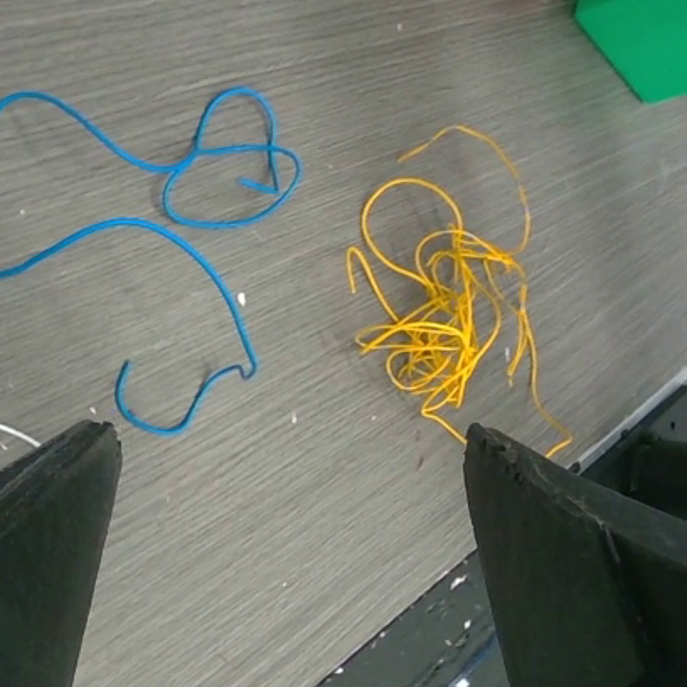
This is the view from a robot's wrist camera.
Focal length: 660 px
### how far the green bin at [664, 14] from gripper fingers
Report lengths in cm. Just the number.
40.7

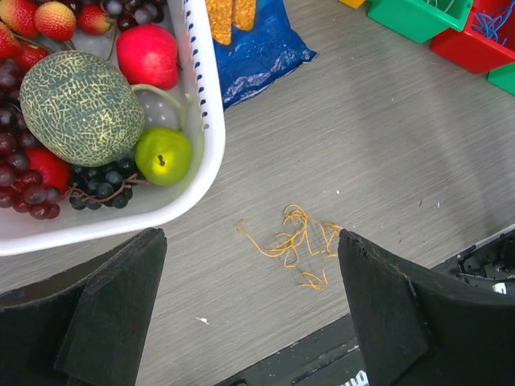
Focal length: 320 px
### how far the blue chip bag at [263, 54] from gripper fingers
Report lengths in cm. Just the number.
34.3

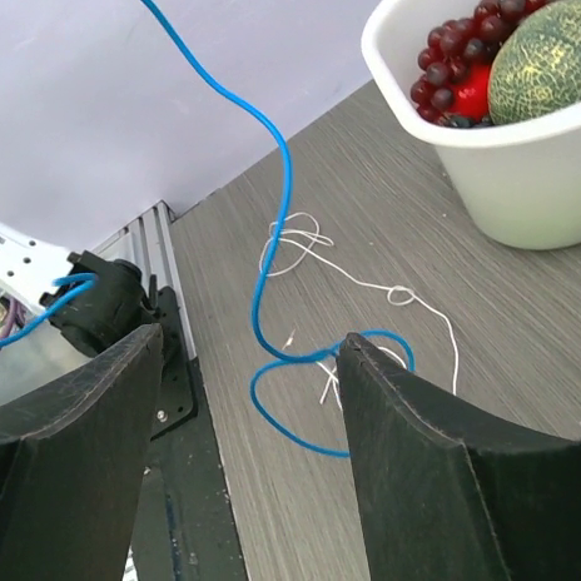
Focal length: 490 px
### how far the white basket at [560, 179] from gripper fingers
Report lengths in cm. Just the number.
26.1

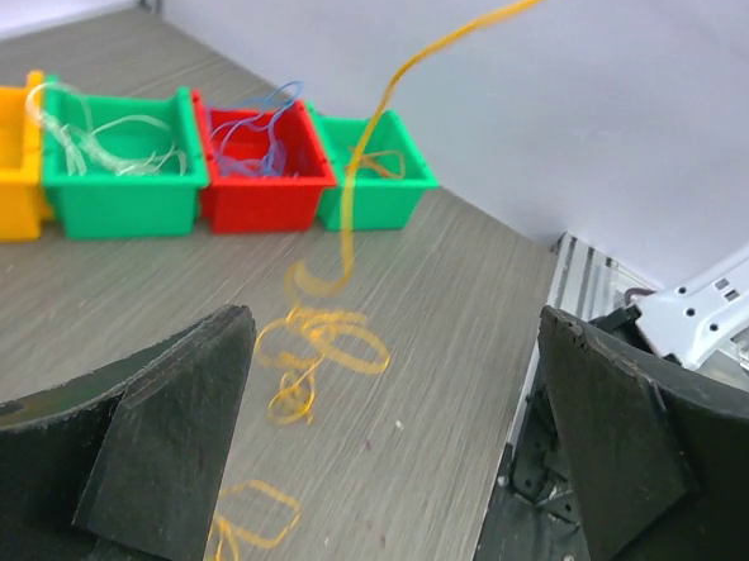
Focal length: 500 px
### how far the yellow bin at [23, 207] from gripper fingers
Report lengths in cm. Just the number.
38.6

